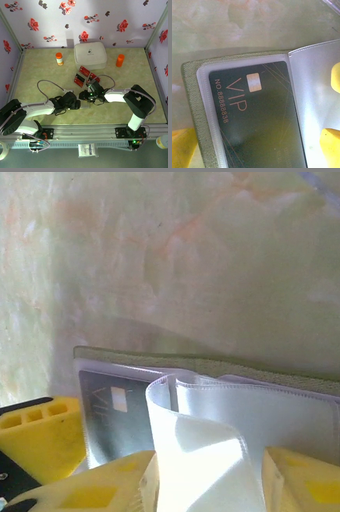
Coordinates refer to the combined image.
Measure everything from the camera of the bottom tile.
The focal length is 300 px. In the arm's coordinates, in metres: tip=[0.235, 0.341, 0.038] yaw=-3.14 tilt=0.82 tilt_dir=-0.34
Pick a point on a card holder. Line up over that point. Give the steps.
Card holder: pixel (327, 383)
Going straight down, the gripper lands at: (232, 450)
Gap right in the image ≈ 0.024 m
Gap up in the image ≈ 0.025 m
Image right, in the arm's axes = (cos(yaw), sin(yaw)) = (cos(-3.14), sin(-3.14)) = (-1.000, -0.002)
Image up, in the arm's axes = (-sin(yaw), cos(yaw)) = (0.002, -1.000)
Move = gap right * image right + gap up * image up = 0.024 * (-1.000, -0.002) + 0.025 * (0.002, -1.000) = (-0.024, -0.025) m
Target = tip + move = (0.235, 0.341) + (-0.024, -0.025) = (0.211, 0.316) m
Length of the move = sqrt((-0.024)^2 + (-0.025)^2) = 0.035 m
Lined up before the move (within 0.02 m)? 0.035 >= 0.02, so no
